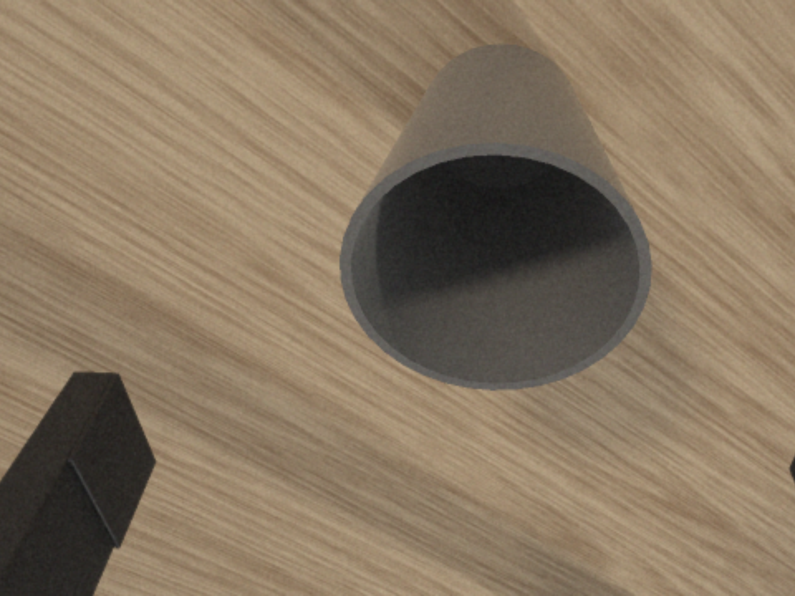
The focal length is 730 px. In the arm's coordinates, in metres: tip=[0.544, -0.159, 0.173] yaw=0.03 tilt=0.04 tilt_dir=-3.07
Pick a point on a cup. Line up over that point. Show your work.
Cup: pixel (497, 232)
Spot straight below the gripper: (494, 58)
Offset right in the picture: about 0.002 m
Offset up in the picture: about -0.053 m
Picture right, in the arm's axes = (cos(yaw), sin(yaw)) = (cos(0.03), sin(0.03)) = (1.000, 0.030)
Picture up, in the arm's axes = (-sin(yaw), cos(yaw)) = (-0.030, 1.000)
Move = offset right * picture right + offset up * picture up = 0.002 * (1.000, 0.030) + (-0.053) * (-0.030, 1.000) = (0.004, -0.053) m
Target = tip + move = (0.544, -0.159) + (0.004, -0.053) = (0.548, -0.212) m
Length of the move = sqrt(0.004^2 + (-0.053)^2) = 0.053 m
Lined up already (within 0.02 m)? 0.053 >= 0.02, so no
